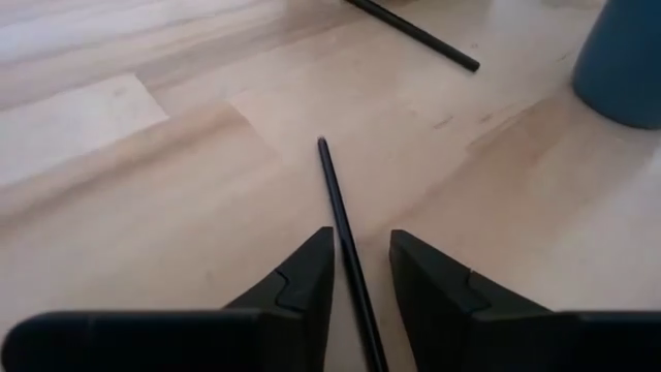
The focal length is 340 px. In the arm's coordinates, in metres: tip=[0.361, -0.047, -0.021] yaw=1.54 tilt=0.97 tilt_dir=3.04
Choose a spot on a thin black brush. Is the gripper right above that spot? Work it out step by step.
Thin black brush: at (333, 186)
Where the gripper would land: (364, 247)
Gap right in the picture ~ -0.011 m
Gap up in the picture ~ 0.021 m
Picture right, in the arm's axes = (cos(yaw), sin(yaw)) = (cos(1.54), sin(1.54)) = (0.031, 1.000)
Picture up, in the arm's axes = (-sin(yaw), cos(yaw)) = (-1.000, 0.031)
Move = gap right * picture right + gap up * picture up = -0.011 * (0.031, 1.000) + 0.021 * (-1.000, 0.031) = (-0.021, -0.010) m
Goal = tip + move = (0.361, -0.047) + (-0.021, -0.010) = (0.340, -0.057) m
Distance to move = sqrt((-0.021)**2 + (-0.010)**2) = 0.023 m
Lined up (within 0.02 m)? 0.023 >= 0.02, so no
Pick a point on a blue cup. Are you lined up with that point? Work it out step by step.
Blue cup: at (625, 62)
Where the gripper would land: (364, 247)
Gap right in the picture ~ 0.115 m
Gap up in the picture ~ 0.080 m
Picture right, in the arm's axes = (cos(yaw), sin(yaw)) = (cos(1.54), sin(1.54)) = (0.031, 1.000)
Picture up, in the arm's axes = (-sin(yaw), cos(yaw)) = (-1.000, 0.031)
Move = gap right * picture right + gap up * picture up = 0.115 * (0.031, 1.000) + 0.080 * (-1.000, 0.031) = (-0.076, 0.117) m
Goal = tip + move = (0.361, -0.047) + (-0.076, 0.117) = (0.285, 0.070) m
Distance to move = sqrt((-0.076)**2 + 0.117**2) = 0.140 m
Lined up (within 0.02 m)? 0.140 >= 0.02, so no
